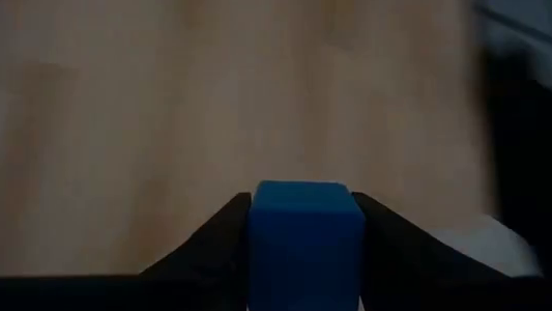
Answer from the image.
- What's the depth of the blue cube at (304, 246) in this frame?
[A] 18.5 centimeters [B] 40.3 centimeters [C] 8.5 centimeters [D] 3.9 centimeters
- C
- For point (394, 67) and point (345, 254), which is farther from the camera?
[A] point (345, 254) [B] point (394, 67)
- B
- From where this photo was taken, how far away is point (484, 59)?
[A] 39.3 centimeters [B] 23.2 centimeters
- A
- Looking at this photo, what's the depth of point (364, 90)?
[A] 14.5 centimeters [B] 32.0 centimeters [C] 21.5 centimeters [D] 9.7 centimeters
- B
- Camera-to-point (9, 229) range?
[A] 72.6 centimeters [B] 38.3 centimeters [C] 20.2 centimeters
- C
- Checking: how far is point (394, 67) from the blue cube at (304, 246)?
[A] 62.8 centimeters [B] 30.0 centimeters
- B
